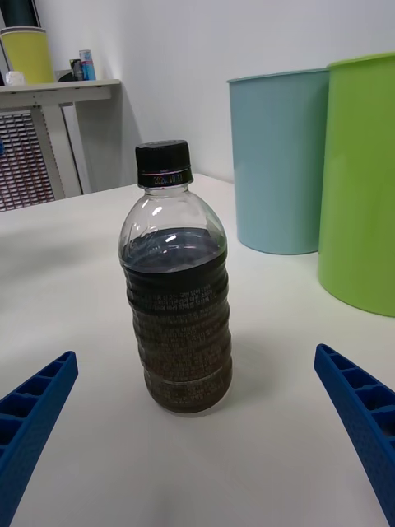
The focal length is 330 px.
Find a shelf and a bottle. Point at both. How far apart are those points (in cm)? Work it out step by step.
Shelf: at (58, 90), depth ~ 130.5 cm
Bottle: at (176, 284), depth ~ 18.2 cm
Offset in the image plane ~ 90.8 cm
Depth offset = 130.5 - 18.2 = 112.3 cm
Straight-line distance = sqrt(offset in the image plane**2 + depth offset**2) = sqrt(90.8**2 + 112.3**2) = 144.4 cm
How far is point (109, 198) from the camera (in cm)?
80.9
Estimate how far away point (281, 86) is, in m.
0.35
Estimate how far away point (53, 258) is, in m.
0.50
